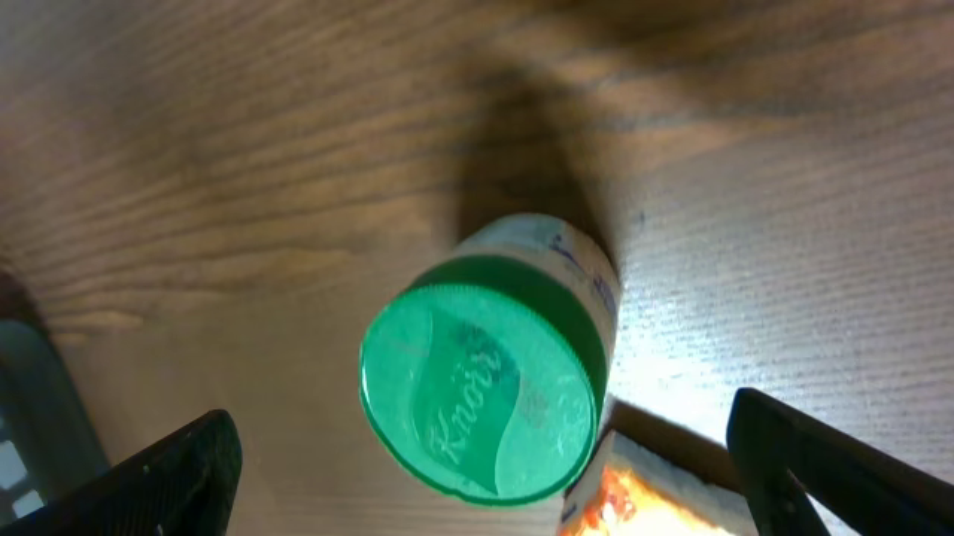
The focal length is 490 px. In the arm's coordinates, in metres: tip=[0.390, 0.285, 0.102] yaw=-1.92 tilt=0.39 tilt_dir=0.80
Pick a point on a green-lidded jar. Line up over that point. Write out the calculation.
Green-lidded jar: at (488, 343)
Spot straight below the gripper: (509, 382)
Offset right in the image ≈ -0.006 m
Offset up in the image ≈ 0.008 m
Image right, in the arm's axes = (cos(yaw), sin(yaw)) = (cos(-1.92), sin(-1.92)) = (-0.342, -0.940)
Image up, in the arm's axes = (-sin(yaw), cos(yaw)) = (0.940, -0.342)
Move = offset right · image right + offset up · image up = -0.006 · (-0.342, -0.940) + 0.008 · (0.940, -0.342) = (0.010, 0.003) m
New position = tip + move = (0.390, 0.285) + (0.010, 0.003) = (0.400, 0.288) m
Length of the move = √(0.010² + 0.003²) = 0.010 m
Lined up to begin with (within 0.02 m)? 0.010 < 0.02, so yes
